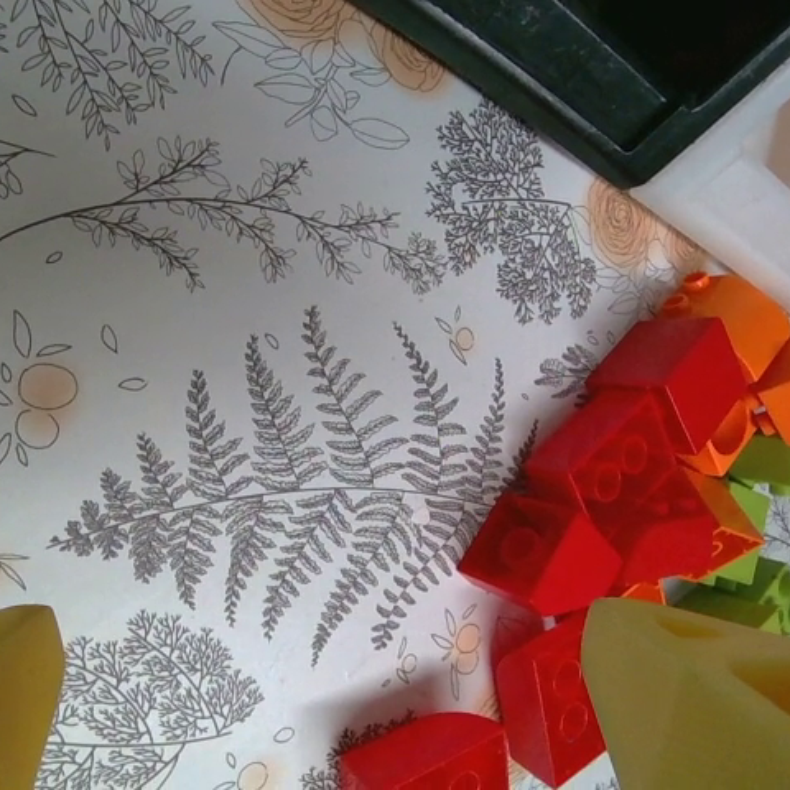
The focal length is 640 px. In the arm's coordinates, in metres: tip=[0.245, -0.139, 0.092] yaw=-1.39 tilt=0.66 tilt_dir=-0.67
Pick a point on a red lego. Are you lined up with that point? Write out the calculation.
Red lego: at (441, 749)
Going straight down, the gripper lands at: (163, 524)
Gap right in the picture ≈ 0.074 m
Gap up in the picture ≈ -0.072 m
Picture right, in the arm's axes = (cos(yaw), sin(yaw)) = (cos(-1.39), sin(-1.39)) = (0.180, -0.984)
Picture up, in the arm's axes = (-sin(yaw), cos(yaw)) = (0.984, 0.180)
Move = gap right × picture right + gap up × picture up = 0.074 × (0.180, -0.984) + (-0.072) × (0.984, 0.180) = (-0.058, -0.086) m
New position = tip + move = (0.245, -0.139) + (-0.058, -0.086) = (0.187, -0.225) m
Distance to move = √((-0.058)² + (-0.086)²) = 0.104 m
Lined up (within 0.02 m)? 0.104 ≥ 0.02, so no
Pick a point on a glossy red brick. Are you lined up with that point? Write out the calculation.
Glossy red brick: at (540, 552)
Going straight down, the gripper lands at: (163, 524)
Gap right in the picture ≈ 0.107 m
Gap up in the picture ≈ -0.017 m
Picture right, in the arm's axes = (cos(yaw), sin(yaw)) = (cos(-1.39), sin(-1.39)) = (0.180, -0.984)
Picture up, in the arm's axes = (-sin(yaw), cos(yaw)) = (0.984, 0.180)
Move = gap right × picture right + gap up × picture up = 0.107 × (0.180, -0.984) + (-0.017) × (0.984, 0.180) = (0.003, -0.108) m
New position = tip + move = (0.245, -0.139) + (0.003, -0.108) = (0.248, -0.247) m
Distance to move = √(0.003² + (-0.108)²) = 0.108 m
Lined up (within 0.02 m)? 0.108 ≥ 0.02, so no
